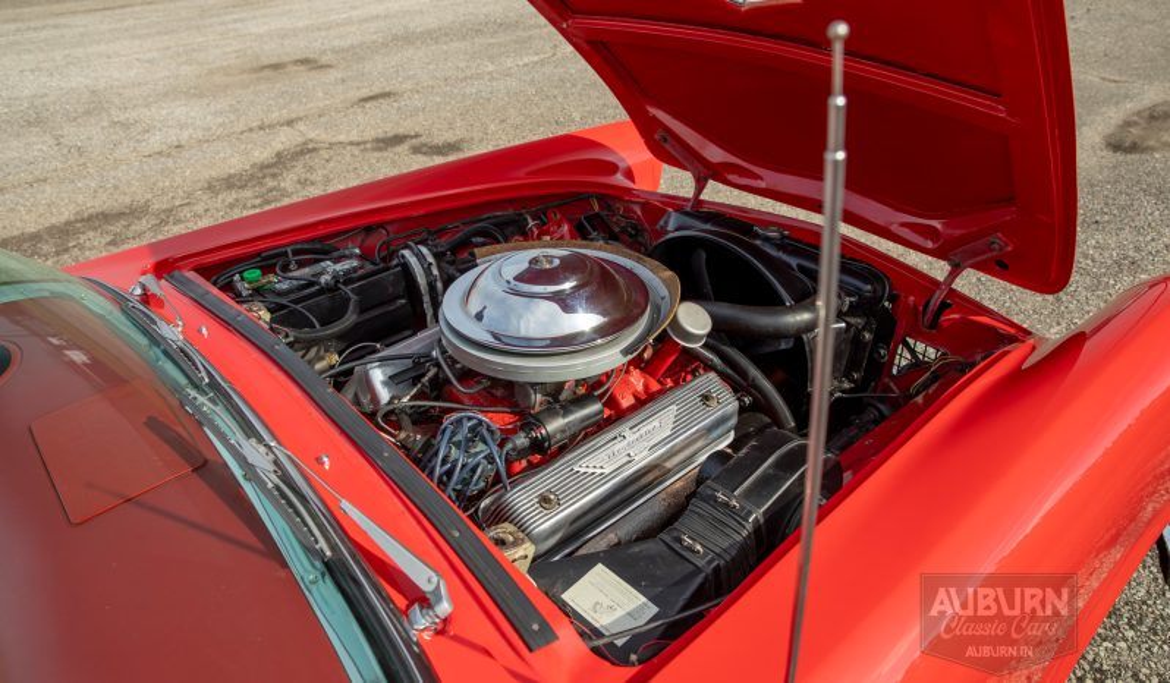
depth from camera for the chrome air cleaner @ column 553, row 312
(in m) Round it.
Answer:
1.7 m
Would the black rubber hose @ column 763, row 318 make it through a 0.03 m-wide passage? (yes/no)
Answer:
No
